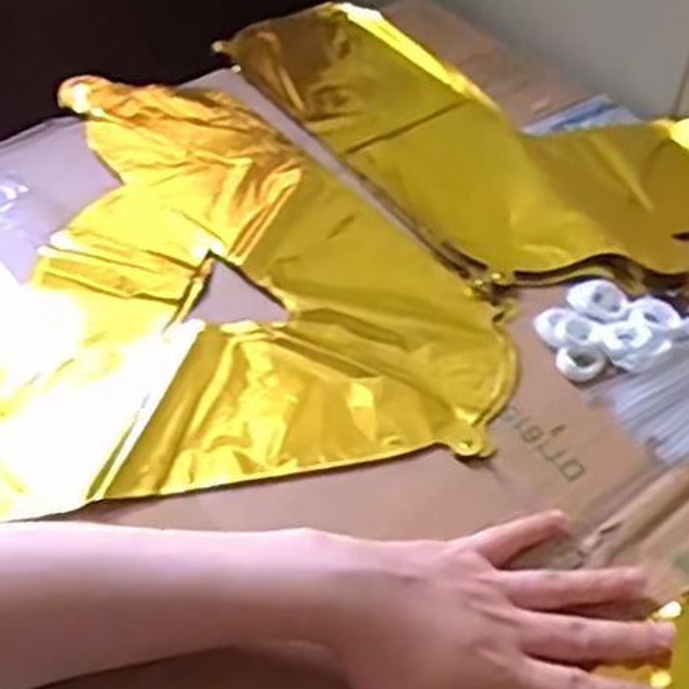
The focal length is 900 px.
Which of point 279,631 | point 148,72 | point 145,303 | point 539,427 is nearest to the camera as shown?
point 279,631

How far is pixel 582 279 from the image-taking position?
56.2cm

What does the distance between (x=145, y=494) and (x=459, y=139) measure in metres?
0.349

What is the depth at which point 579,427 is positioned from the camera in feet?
1.618

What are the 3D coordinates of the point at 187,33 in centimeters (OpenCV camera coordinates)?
(-12.9, -25.5, 73.3)

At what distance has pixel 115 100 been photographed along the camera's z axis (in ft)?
2.274

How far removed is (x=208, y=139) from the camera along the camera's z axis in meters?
0.676

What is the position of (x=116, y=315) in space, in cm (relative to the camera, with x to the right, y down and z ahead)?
(-13.7, -1.8, 53.8)

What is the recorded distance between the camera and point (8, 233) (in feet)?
2.005

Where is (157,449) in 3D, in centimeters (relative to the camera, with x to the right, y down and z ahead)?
(-9.9, 5.5, 47.3)

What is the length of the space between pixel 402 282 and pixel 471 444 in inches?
4.98

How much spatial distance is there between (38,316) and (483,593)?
1.006 feet

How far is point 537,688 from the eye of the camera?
14.84 inches

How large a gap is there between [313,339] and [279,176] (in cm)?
15.1

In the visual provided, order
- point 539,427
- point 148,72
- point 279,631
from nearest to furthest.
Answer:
1. point 279,631
2. point 539,427
3. point 148,72

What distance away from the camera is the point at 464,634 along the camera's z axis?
375 mm

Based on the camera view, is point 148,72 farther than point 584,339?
Yes

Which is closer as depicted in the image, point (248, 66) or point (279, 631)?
point (279, 631)

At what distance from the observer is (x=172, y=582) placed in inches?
14.32

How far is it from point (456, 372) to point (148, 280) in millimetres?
199

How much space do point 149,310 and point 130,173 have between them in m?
0.137

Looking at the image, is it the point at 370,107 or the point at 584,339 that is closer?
the point at 584,339

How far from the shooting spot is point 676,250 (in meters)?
0.596
